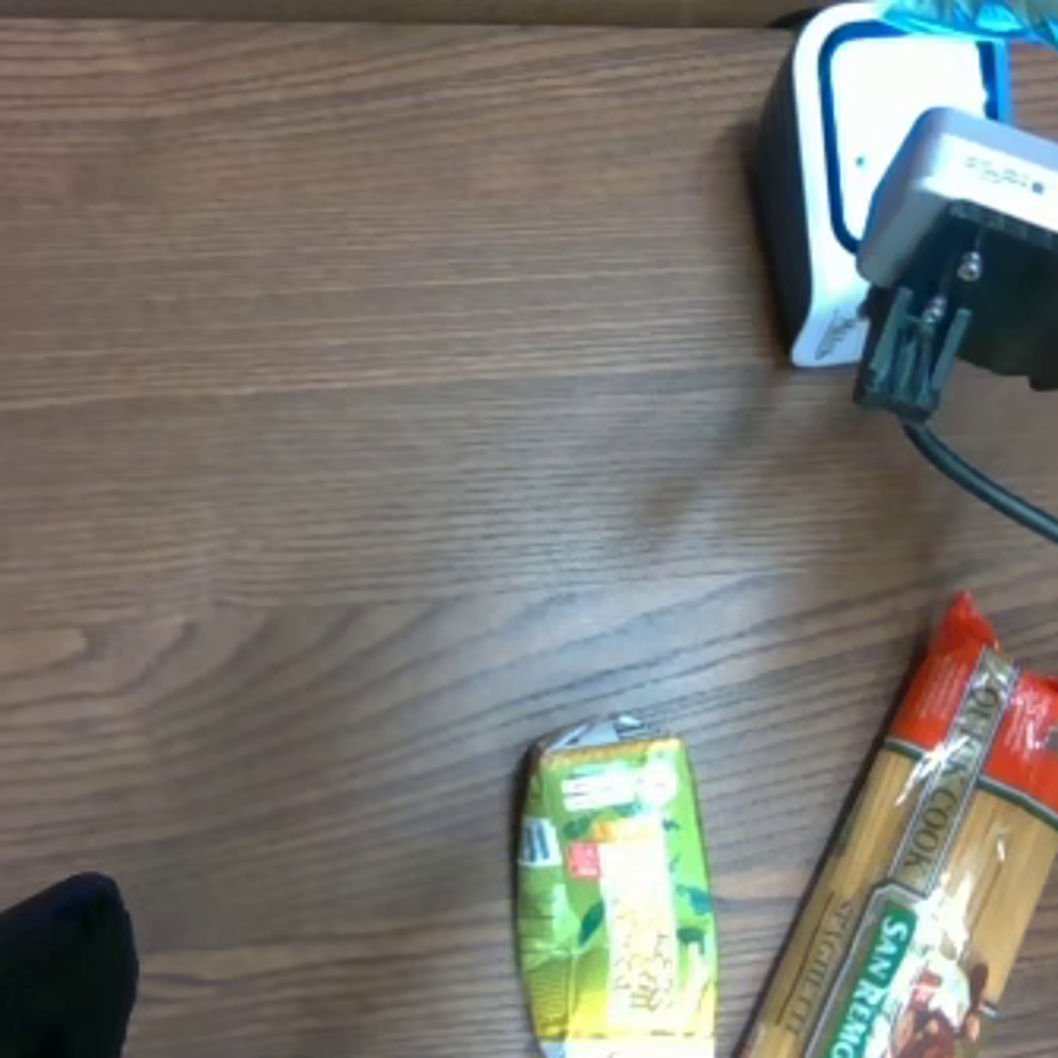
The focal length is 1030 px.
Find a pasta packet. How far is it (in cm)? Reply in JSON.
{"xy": [873, 1027], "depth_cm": 37.5}
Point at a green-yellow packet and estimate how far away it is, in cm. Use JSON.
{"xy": [611, 857], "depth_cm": 37.3}
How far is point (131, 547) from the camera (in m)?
0.395
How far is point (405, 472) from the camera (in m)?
0.417
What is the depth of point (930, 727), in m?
0.410
